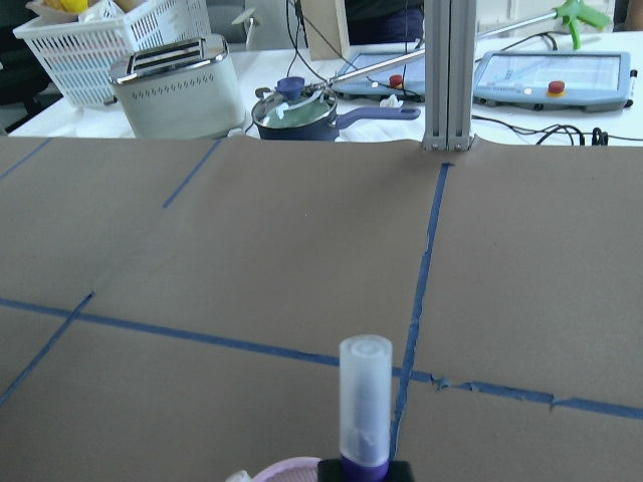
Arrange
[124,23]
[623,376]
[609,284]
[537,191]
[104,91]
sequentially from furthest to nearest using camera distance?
[104,91] > [124,23] > [537,191] > [609,284] > [623,376]

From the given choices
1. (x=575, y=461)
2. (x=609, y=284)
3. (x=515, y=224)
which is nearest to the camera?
(x=575, y=461)

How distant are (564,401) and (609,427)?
36 mm

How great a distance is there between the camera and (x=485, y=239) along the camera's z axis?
543mm

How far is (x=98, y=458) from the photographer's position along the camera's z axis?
1.374 ft

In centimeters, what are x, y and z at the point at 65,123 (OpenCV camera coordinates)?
(-67.5, -30.6, 121.9)

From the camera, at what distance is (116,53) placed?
1.13m

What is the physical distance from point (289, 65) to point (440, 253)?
0.93m

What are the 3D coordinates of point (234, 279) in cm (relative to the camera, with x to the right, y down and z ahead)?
(-10.7, 4.9, 56.3)

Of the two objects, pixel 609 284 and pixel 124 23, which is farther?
pixel 124 23

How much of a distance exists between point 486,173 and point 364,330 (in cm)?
30.5

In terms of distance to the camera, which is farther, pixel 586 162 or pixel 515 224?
pixel 586 162

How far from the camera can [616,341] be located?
0.42 metres

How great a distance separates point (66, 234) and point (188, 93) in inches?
15.64

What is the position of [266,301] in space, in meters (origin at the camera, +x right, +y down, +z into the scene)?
(-0.063, 0.071, 0.526)

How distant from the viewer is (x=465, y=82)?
1.980 ft

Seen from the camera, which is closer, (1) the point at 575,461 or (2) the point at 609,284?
(1) the point at 575,461

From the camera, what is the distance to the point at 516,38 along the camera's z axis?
114.2 cm

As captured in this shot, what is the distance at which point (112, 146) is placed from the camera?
0.89m

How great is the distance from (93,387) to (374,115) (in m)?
0.60

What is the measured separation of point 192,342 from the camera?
500mm

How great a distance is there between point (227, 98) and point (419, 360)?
734 millimetres

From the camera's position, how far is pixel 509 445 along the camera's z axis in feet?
1.21
